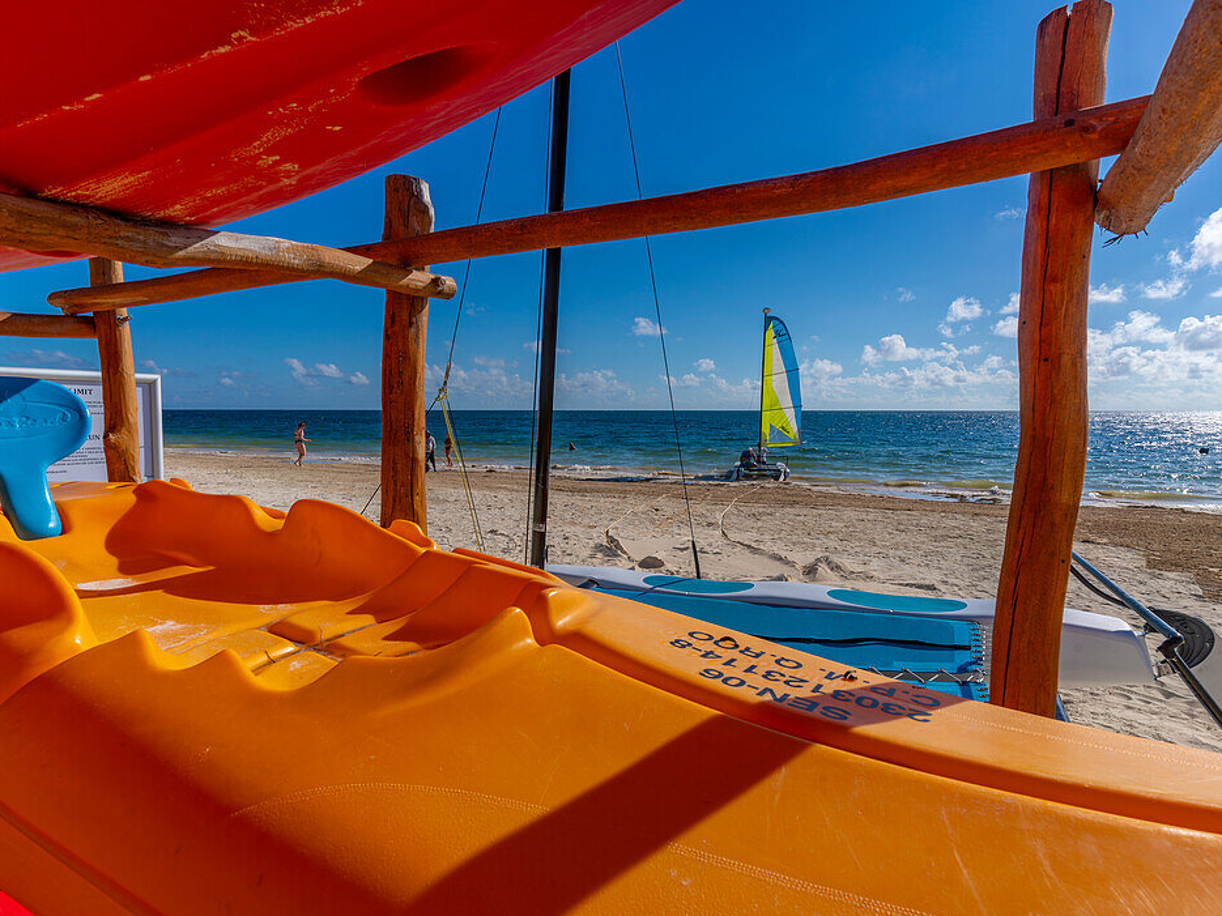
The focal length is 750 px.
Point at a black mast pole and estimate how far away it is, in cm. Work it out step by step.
Position in the image: (549, 339)
Edges: (536, 562), (566, 71)
Span in pixels = √((566 - 536)² + (562 - 71)²) = 492 px
True span ≈ 244.6 cm
Distance from the camera = focal length × true span / span in pixels = 750 × 244.6 / 492 = 372.9 cm
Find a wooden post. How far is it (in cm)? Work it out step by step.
Position in the image: (703, 209)
Edges: (56, 303), (1135, 123)
Span in pixels = √((1135 - 56)² + (303 - 123)²) = 1094 px
True span ≈ 272.6 cm
Distance from the camera = focal length × true span / span in pixels = 750 × 272.6 / 1094 = 186.9 cm
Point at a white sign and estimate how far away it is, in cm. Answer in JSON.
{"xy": [64, 469], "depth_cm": 364.5}
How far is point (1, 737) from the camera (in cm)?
132.8
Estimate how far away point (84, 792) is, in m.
1.243
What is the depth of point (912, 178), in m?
1.764
